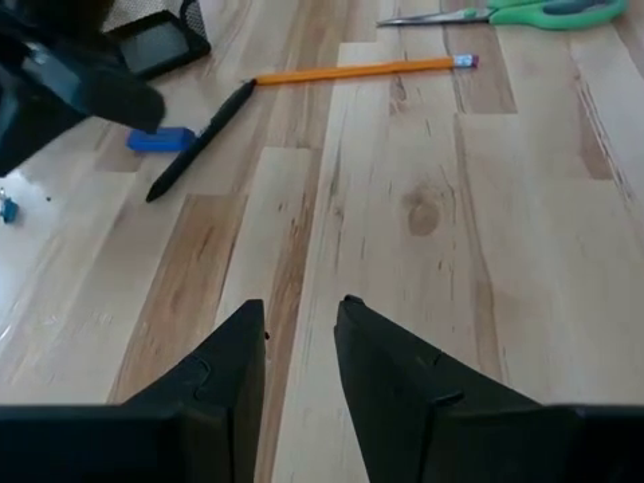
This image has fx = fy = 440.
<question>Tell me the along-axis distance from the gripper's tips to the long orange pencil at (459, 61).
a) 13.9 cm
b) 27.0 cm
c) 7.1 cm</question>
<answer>b</answer>
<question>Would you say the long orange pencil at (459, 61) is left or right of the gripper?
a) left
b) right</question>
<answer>b</answer>
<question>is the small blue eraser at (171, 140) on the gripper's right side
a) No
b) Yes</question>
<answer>a</answer>
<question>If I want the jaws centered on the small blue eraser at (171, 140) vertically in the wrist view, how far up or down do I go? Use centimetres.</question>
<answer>1.9 cm up</answer>
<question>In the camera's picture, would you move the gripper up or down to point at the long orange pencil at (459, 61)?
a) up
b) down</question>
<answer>a</answer>
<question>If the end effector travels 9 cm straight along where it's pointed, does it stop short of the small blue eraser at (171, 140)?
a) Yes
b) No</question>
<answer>a</answer>
